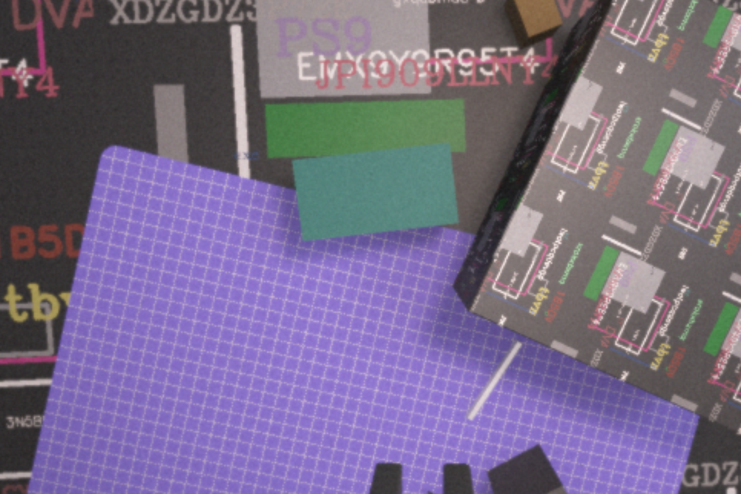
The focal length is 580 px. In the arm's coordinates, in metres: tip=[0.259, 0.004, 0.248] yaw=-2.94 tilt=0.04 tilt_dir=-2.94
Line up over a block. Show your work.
Block: at (375, 192)
Spot straight below the gripper: (413, 313)
Error right in the image ≈ -0.021 m
Error up in the image ≈ 0.074 m
Image right, in the arm's axes = (cos(yaw), sin(yaw)) = (cos(-2.94), sin(-2.94)) = (-0.980, -0.200)
Image up, in the arm's axes = (-sin(yaw), cos(yaw)) = (0.200, -0.980)
Move = error right × image right + error up × image up = -0.021 × (-0.980, -0.200) + 0.074 × (0.200, -0.980) = (0.035, -0.068) m
Target = tip + move = (0.259, 0.004) + (0.035, -0.068) = (0.294, -0.064) m
Distance to move = √(0.035² + (-0.068)²) = 0.076 m
Lined up before the move (within 0.02 m)? 0.076 ≥ 0.02, so no
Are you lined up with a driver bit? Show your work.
Driver bit: at (494, 379)
Spot straight below the gripper: (413, 313)
Error right in the image ≈ 0.052 m
Error up in the image ≈ -0.041 m
Image right, in the arm's axes = (cos(yaw), sin(yaw)) = (cos(-2.94), sin(-2.94)) = (-0.980, -0.200)
Image up, in the arm's axes = (-sin(yaw), cos(yaw)) = (0.200, -0.980)
Move = error right × image right + error up × image up = 0.052 × (-0.980, -0.200) + (-0.041) × (0.200, -0.980) = (-0.059, 0.030) m
Target = tip + move = (0.259, 0.004) + (-0.059, 0.030) = (0.200, 0.034) m
Distance to move = √((-0.059)² + 0.030²) = 0.066 m
Lined up (within 0.02 m)? 0.066 ≥ 0.02, so no
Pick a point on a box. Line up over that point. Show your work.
Box: at (689, 203)
Spot straight below the gripper: (413, 313)
Error right in the image ≈ 0.128 m
Error up in the image ≈ 0.069 m
Image right, in the arm's axes = (cos(yaw), sin(yaw)) = (cos(-2.94), sin(-2.94)) = (-0.980, -0.200)
Image up, in the arm's axes = (-sin(yaw), cos(yaw)) = (0.200, -0.980)
Move = error right × image right + error up × image up = 0.128 × (-0.980, -0.200) + 0.069 × (0.200, -0.980) = (-0.112, -0.093) m
Target = tip + move = (0.259, 0.004) + (-0.112, -0.093) = (0.147, -0.089) m
Distance to move = √((-0.112)² + (-0.093)²) = 0.146 m
Lined up before the move (within 0.02 m)? 0.146 ≥ 0.02, so no
